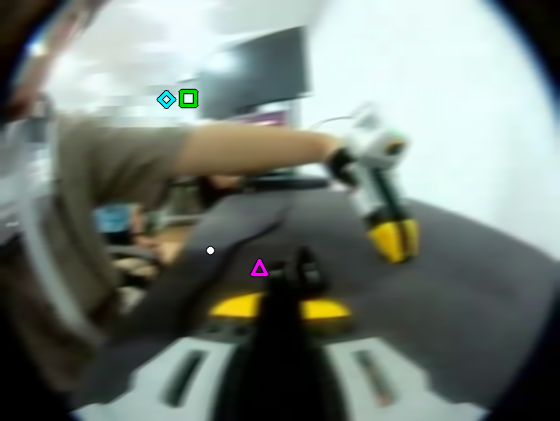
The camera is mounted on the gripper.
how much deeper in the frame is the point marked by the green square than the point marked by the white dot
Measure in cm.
206.5 centimeters
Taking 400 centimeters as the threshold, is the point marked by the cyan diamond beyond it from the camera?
No
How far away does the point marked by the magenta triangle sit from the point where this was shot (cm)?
19.1 centimeters
